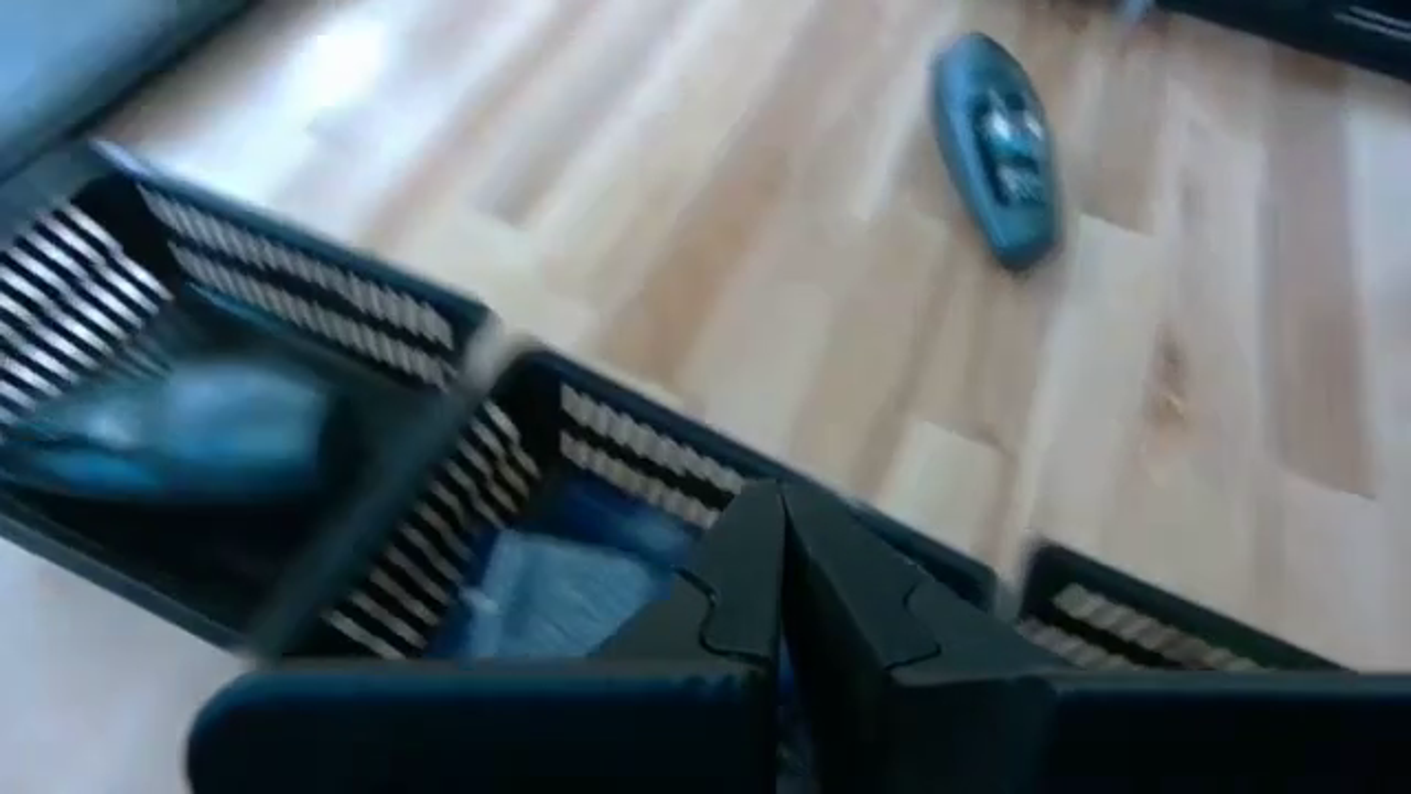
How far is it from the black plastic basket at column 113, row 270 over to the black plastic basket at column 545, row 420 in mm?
170mm
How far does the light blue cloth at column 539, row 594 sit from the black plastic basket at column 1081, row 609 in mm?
156mm
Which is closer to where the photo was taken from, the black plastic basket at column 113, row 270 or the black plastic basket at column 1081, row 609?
the black plastic basket at column 1081, row 609
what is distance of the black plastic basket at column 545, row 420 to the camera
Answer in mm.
228mm
